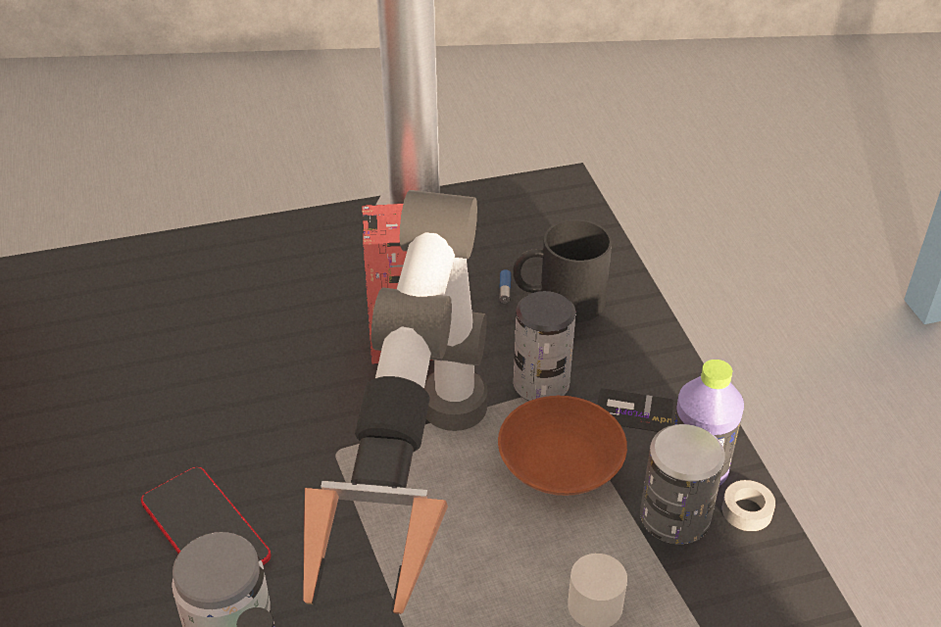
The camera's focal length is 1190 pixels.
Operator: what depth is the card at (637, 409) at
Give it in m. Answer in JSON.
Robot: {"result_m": 1.37}
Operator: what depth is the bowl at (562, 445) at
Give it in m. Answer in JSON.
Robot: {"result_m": 1.33}
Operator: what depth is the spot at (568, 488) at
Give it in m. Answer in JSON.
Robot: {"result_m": 1.28}
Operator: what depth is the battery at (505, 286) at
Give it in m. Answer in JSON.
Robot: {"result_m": 1.51}
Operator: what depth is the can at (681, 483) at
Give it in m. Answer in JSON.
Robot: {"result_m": 1.17}
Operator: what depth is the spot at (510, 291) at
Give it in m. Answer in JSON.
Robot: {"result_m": 1.51}
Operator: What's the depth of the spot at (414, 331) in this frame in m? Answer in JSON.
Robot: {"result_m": 1.05}
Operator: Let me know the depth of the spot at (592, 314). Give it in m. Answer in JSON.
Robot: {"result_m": 1.48}
